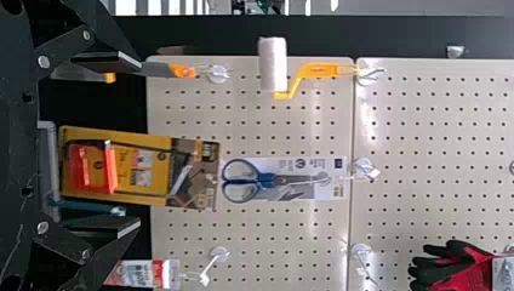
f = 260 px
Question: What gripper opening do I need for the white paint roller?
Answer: 4.2cm.

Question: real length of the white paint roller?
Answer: 7.9cm.

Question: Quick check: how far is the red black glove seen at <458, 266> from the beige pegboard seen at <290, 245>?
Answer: 28.5cm.

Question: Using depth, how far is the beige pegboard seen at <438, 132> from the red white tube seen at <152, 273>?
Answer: 59.0cm.

